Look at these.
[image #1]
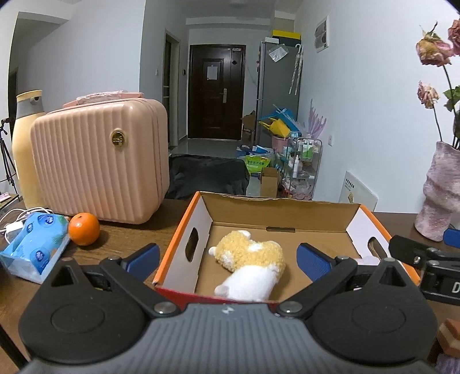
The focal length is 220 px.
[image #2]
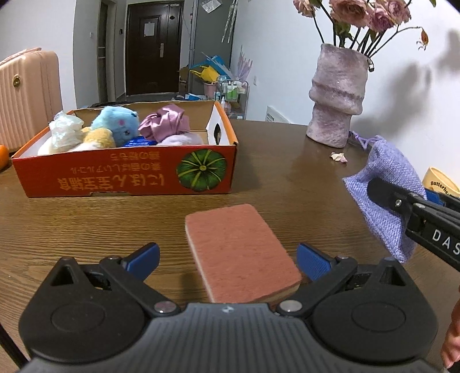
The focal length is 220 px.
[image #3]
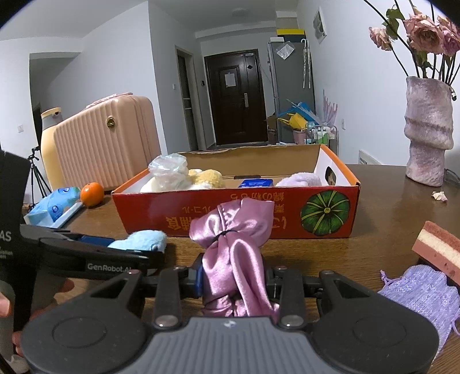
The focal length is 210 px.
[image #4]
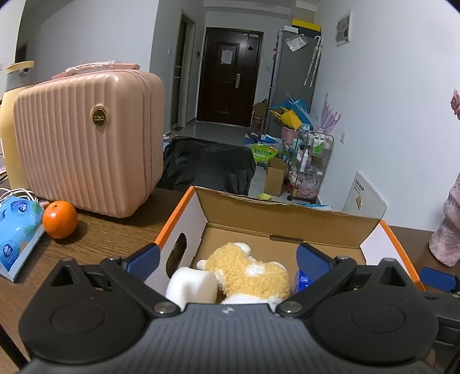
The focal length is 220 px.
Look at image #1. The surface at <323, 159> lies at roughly 1.8 m from the camera.
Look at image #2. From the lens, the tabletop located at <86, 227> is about 0.2 m away.
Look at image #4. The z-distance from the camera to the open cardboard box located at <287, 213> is 0.3 m.
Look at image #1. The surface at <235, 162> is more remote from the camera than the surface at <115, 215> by 0.8 m.
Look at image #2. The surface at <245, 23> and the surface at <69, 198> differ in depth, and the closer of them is the surface at <69, 198>.
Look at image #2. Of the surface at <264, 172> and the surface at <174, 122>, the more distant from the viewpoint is the surface at <264, 172>.
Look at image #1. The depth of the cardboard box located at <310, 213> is 0.4 m.
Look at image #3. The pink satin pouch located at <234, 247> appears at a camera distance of 0.1 m.
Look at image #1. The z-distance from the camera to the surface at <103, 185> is 0.3 m.
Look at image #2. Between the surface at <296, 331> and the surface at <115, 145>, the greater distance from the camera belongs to the surface at <115, 145>.
